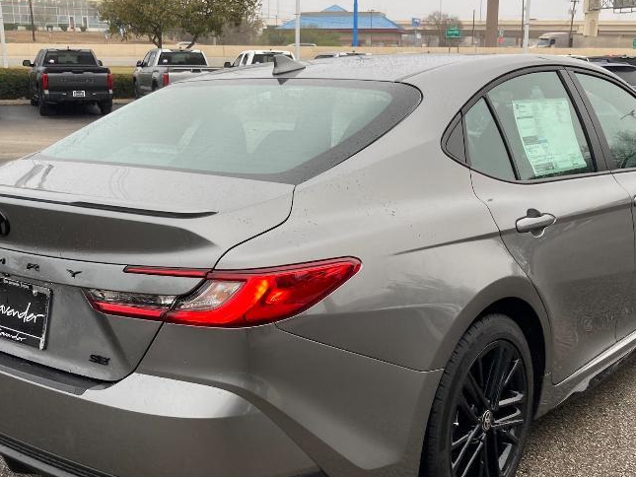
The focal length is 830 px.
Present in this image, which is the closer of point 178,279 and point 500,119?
point 178,279

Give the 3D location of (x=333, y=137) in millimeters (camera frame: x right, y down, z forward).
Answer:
(51, -328, 2726)

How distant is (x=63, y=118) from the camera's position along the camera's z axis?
22728mm

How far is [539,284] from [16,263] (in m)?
1.75

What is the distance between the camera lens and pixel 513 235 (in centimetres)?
286

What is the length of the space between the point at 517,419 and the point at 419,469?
0.58 metres

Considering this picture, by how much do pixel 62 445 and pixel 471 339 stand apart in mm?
1266

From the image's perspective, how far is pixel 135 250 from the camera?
2149 mm

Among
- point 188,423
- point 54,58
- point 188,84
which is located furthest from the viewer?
point 54,58

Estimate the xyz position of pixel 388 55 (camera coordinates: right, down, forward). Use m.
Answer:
(0.29, -0.76, 3.50)

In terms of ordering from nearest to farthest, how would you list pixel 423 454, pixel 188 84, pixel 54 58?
pixel 423 454
pixel 188 84
pixel 54 58

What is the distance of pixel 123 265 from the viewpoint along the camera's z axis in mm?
2139

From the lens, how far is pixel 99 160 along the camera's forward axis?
114 inches

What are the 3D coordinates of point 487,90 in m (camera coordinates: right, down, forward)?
(0.63, -0.55, 3.12)

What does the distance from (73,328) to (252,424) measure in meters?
0.57

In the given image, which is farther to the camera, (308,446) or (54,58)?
(54,58)

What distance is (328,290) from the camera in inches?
86.3

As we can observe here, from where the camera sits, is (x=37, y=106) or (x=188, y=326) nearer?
(x=188, y=326)

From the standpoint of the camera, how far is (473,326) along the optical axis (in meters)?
2.65

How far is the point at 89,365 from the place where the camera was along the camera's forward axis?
2.23 meters

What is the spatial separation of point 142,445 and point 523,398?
1.48 m

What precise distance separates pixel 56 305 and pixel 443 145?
1346mm

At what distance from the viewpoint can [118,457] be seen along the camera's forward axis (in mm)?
2162
